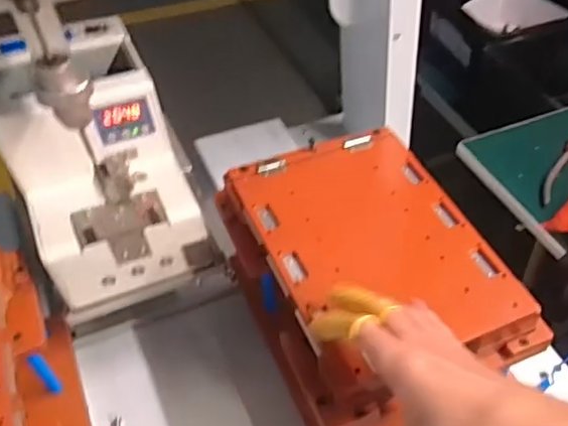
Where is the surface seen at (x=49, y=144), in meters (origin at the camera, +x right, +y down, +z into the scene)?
(-0.183, -0.050, 0.525)

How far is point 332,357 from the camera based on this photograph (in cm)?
39.2

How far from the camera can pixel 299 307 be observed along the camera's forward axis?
0.430 meters

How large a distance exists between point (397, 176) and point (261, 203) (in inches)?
4.79

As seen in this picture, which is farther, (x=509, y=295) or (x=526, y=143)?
(x=526, y=143)

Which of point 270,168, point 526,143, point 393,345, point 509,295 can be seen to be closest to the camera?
point 393,345

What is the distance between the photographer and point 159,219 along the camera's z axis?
51.5cm

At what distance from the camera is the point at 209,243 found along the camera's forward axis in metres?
0.552

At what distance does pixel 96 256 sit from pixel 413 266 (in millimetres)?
260

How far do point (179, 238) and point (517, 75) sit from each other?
0.963 m

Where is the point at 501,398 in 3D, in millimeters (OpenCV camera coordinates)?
(111, 95, 277)

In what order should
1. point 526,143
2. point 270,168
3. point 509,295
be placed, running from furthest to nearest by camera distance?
point 526,143, point 270,168, point 509,295

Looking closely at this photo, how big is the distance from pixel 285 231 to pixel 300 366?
12.0 centimetres

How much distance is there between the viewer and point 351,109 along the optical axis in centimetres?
80.3

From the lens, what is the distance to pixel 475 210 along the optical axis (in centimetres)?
141.3

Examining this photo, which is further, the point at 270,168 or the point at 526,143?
the point at 526,143

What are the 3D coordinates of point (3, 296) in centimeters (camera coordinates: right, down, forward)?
(-20.9, 6.8, 48.1)

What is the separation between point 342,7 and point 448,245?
332 millimetres

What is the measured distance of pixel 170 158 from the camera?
56.6cm

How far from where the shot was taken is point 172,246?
533mm

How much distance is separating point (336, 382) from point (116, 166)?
27.1 cm

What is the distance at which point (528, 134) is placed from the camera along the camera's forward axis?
0.774 meters
